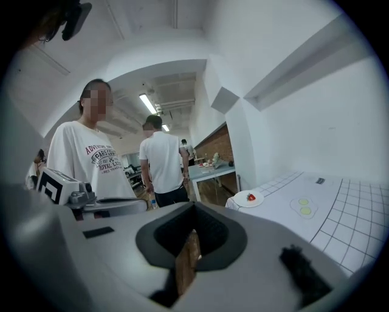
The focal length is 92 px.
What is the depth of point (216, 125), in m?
1.604
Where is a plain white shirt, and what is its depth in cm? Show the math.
Pixel: (161, 160)
Opposite edges: (152, 134), (177, 188)
Span in the image = √((177 − 152)² + (188 − 134)²) = 60 px
Physical span ≈ 63.4 cm
Distance from the camera = focal length × physical span ÷ span in the image = 92 × 63.4 ÷ 60 = 97.2 cm
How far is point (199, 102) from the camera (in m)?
2.205
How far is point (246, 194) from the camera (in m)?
0.420
